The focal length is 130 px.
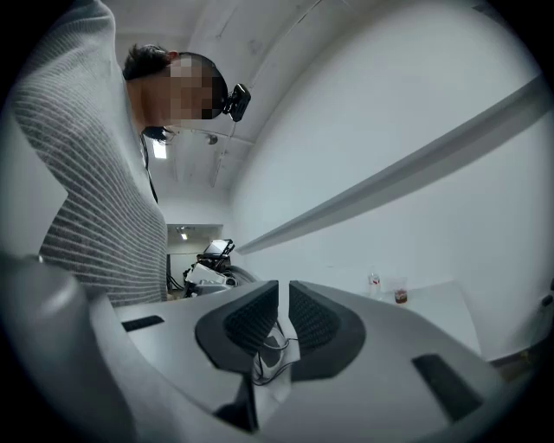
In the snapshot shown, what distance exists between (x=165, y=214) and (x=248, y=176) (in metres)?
2.216

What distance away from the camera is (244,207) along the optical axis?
2453 millimetres

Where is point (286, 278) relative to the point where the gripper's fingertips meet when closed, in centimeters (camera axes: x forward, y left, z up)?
(146.2, -7.0, -70.8)

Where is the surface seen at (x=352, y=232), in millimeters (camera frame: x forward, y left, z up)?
(911, -535, -105)

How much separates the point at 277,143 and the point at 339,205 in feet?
3.706

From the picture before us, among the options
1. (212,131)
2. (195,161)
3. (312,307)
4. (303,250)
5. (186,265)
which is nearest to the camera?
(312,307)

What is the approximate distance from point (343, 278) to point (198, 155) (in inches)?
125.13

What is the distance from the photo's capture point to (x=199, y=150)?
7.166 feet

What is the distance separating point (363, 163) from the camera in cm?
69.4

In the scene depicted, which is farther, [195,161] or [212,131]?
[195,161]

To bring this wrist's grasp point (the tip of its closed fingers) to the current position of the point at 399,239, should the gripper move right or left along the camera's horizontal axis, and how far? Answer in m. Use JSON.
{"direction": "right", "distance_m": 0.733}

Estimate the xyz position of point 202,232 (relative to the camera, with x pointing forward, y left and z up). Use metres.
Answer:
(4.408, 2.988, -0.517)

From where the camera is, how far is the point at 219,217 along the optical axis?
3220mm

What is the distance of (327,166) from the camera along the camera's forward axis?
92.6 cm

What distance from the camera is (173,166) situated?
2.344 meters

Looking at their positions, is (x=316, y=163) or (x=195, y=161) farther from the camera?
(x=195, y=161)

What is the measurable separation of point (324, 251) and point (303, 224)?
35.8 centimetres

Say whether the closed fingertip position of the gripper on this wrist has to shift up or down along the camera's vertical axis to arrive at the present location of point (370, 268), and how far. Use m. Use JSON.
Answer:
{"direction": "down", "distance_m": 0.279}

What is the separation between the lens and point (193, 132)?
1749 millimetres

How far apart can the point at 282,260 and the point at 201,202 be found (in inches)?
107.16

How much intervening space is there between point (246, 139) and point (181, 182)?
2234 mm

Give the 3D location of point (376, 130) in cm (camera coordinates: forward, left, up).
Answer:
(60.2, -57.7, 54.3)

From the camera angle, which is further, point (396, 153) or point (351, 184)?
point (351, 184)

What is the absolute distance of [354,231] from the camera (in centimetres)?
89.9

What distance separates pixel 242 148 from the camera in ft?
7.502

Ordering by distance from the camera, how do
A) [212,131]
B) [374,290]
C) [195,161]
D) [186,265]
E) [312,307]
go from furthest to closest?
[186,265] > [195,161] > [212,131] > [374,290] > [312,307]

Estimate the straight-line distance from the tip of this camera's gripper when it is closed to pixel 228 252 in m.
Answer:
0.377
